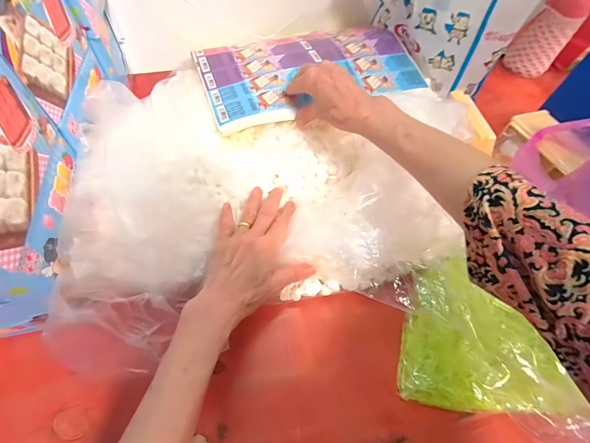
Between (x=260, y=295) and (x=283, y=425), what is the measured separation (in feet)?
0.411

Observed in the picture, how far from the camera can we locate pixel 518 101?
23.85 inches

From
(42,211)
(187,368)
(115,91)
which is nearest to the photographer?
(187,368)

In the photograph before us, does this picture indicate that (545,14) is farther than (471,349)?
Yes

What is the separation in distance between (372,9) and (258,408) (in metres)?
0.709

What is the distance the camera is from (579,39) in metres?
0.644

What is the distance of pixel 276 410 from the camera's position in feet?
0.921

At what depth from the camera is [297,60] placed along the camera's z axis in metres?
0.455

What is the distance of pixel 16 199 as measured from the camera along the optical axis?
0.724 feet

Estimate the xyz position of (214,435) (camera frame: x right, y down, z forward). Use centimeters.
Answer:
(-7.6, 20.2, 26.7)

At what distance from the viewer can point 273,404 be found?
0.930ft

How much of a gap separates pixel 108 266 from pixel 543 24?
88.5cm

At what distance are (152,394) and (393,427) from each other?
22.7cm

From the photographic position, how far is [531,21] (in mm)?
599

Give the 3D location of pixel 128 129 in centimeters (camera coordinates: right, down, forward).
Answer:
(-19.9, -11.0, 33.8)

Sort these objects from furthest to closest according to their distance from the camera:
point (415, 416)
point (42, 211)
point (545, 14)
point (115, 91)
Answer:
point (545, 14)
point (115, 91)
point (415, 416)
point (42, 211)

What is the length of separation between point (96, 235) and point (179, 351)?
0.136 metres

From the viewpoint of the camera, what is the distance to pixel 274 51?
0.467m

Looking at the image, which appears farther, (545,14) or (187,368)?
(545,14)

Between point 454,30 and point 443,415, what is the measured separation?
51.9 centimetres

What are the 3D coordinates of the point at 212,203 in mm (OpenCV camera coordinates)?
(-101, -22, 347)

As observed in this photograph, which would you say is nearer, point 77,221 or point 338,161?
point 77,221

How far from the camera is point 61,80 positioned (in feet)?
1.025
